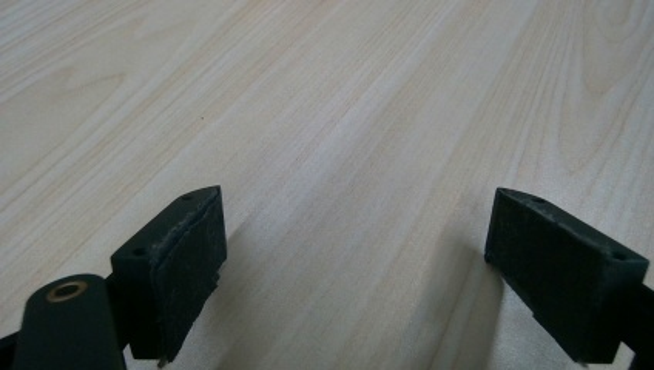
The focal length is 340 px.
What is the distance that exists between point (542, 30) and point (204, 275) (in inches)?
6.94

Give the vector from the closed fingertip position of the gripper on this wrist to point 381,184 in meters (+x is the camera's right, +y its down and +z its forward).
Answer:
(0.009, -0.008, 0.002)

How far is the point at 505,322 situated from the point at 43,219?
14.6 centimetres

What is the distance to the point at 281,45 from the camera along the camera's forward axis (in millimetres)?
148

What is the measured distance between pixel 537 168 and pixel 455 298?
0.058 metres

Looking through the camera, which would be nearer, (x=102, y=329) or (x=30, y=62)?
(x=102, y=329)

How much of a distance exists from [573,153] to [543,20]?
0.077 meters

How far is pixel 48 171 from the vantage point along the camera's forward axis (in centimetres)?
11.6

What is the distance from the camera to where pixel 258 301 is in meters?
0.097

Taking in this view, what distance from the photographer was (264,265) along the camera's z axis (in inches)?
4.02

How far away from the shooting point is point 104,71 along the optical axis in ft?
0.456

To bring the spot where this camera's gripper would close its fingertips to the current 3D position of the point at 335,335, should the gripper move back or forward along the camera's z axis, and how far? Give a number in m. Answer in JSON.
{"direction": "back", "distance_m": 0.020}

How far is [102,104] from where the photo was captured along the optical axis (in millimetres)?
131

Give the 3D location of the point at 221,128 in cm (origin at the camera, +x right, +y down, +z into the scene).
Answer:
(-4.0, -2.1, 12.6)

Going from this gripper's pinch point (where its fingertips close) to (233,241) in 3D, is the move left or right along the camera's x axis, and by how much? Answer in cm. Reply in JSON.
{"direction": "left", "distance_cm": 3.9}

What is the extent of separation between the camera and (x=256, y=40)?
149 millimetres

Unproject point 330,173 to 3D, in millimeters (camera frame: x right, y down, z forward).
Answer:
(1, -4, 117)

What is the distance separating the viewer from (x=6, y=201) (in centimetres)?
11.1

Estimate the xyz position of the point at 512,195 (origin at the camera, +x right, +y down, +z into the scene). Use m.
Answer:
(0.046, 0.002, 0.082)

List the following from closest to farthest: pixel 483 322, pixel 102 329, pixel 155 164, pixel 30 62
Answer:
pixel 102 329 < pixel 483 322 < pixel 155 164 < pixel 30 62

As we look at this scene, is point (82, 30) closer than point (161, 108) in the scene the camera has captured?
No

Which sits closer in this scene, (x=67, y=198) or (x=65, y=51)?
(x=67, y=198)

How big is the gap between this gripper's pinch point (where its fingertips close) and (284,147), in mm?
34

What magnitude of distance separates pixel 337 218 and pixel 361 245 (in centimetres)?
1.2

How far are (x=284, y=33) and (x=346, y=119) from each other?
0.185 ft

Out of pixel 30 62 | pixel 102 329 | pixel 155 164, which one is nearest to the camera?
pixel 102 329

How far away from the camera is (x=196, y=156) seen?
120mm
